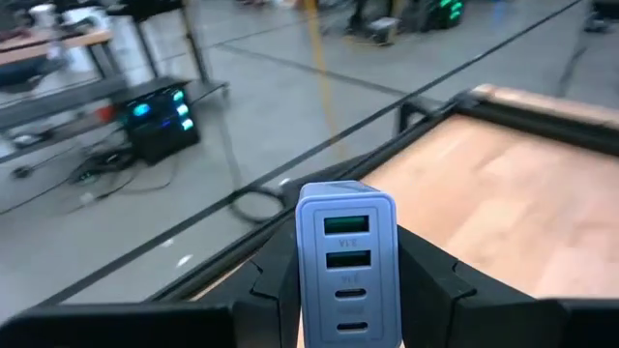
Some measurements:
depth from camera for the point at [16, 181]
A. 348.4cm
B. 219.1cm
B.
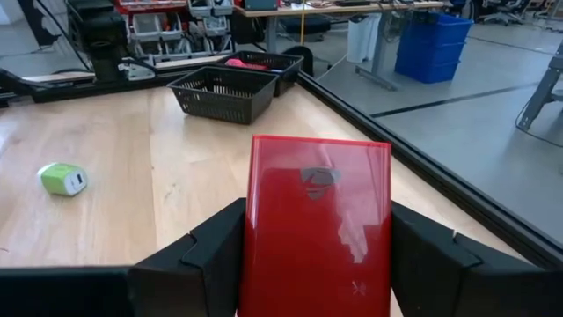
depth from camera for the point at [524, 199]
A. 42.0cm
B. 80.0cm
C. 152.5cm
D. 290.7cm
C.
